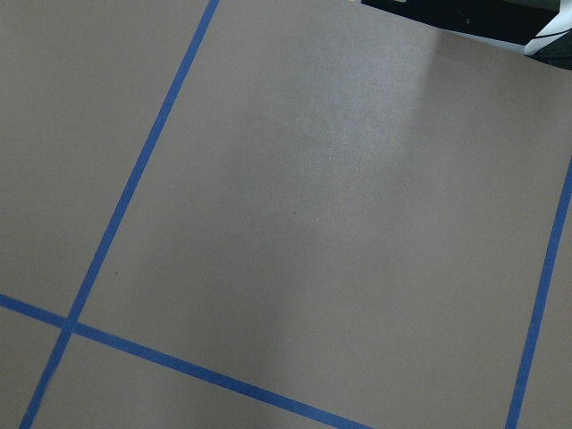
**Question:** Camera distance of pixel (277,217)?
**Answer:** Estimated at 15.5 inches.

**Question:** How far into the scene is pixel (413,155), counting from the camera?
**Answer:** The camera is 16.1 inches from pixel (413,155).

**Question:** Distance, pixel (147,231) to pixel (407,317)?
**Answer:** approx 10.0 inches

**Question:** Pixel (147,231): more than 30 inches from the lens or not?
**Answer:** no

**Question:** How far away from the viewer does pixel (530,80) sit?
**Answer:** Pixel (530,80) sits about 16.8 inches away.

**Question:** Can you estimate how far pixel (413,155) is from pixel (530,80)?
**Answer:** Straight line: 6.0 inches.

